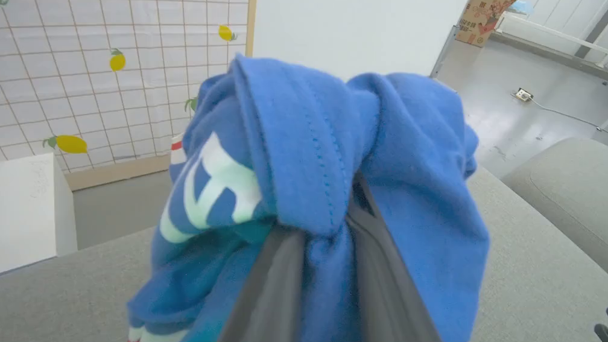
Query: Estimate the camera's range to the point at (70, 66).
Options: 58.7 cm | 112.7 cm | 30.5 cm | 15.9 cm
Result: 58.7 cm
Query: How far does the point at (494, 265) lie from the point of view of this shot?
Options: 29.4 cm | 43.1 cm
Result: 43.1 cm
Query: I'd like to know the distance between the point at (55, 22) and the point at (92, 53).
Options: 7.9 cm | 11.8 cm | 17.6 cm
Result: 7.9 cm
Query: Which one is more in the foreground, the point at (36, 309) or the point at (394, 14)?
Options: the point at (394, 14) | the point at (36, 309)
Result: the point at (36, 309)
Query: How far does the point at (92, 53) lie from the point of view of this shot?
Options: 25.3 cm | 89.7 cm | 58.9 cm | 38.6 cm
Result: 58.9 cm
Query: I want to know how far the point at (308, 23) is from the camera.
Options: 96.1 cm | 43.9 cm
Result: 96.1 cm
